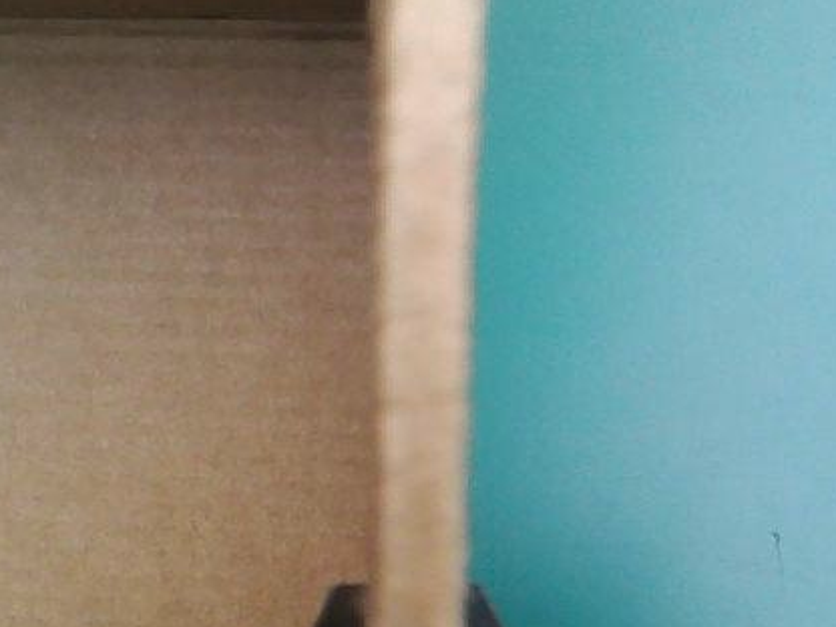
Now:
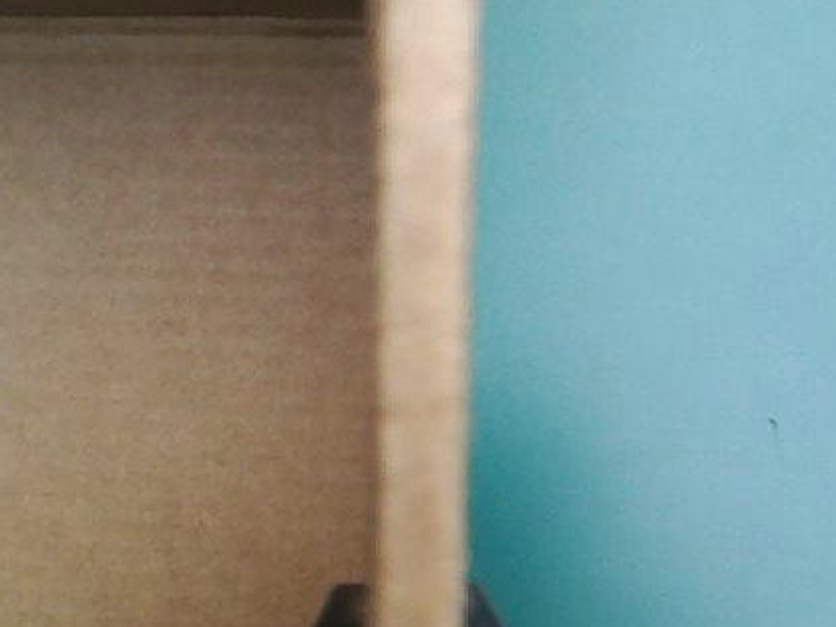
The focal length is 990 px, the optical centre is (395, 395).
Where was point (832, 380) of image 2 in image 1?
[830, 503]
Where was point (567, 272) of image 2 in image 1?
[603, 393]
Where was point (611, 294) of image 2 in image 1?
[640, 415]
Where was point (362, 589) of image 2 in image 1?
moved
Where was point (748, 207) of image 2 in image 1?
[764, 348]
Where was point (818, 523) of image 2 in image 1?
out of view
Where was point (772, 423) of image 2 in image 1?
[774, 537]
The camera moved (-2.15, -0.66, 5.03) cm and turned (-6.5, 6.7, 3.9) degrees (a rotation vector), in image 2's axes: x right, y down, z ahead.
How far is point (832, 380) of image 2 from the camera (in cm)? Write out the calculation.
Match in image 1: (830, 503)
Lens distortion: small
Without the rotation = (830, 503) rotated by (6.5, -6.7, -3.9) degrees = (699, 363)
Parallax in x = 699 - 832 = -133 px
Pixels from centre = 699 - 395 = 304 px
Depth = (focal length * move right - pixels from centre * move ahead) / parallax = (990 * (-2.15) - 304 * 5.03) / (-133) = (-2128.5 - 1529.12) / (-133) = -3657.62 / (-133) = 27.5 cm
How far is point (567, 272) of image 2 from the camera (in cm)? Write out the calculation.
Match in image 1: (603, 393)
Lens distortion: small
Without the rotation = (603, 393) rotated by (6.5, -6.7, -3.9) degrees = (481, 271)
Parallax in x = 481 - 567 = -86 px
Pixels from centre = 481 - 395 = 86 px
Depth = (focal length * move right - pixels from centre * move ahead) / parallax = (990 * (-2.15) - 86 * 5.03) / (-86) = (-2128.5 - 432.58) / (-86) = -2561.08 / (-86) = 29.8 cm
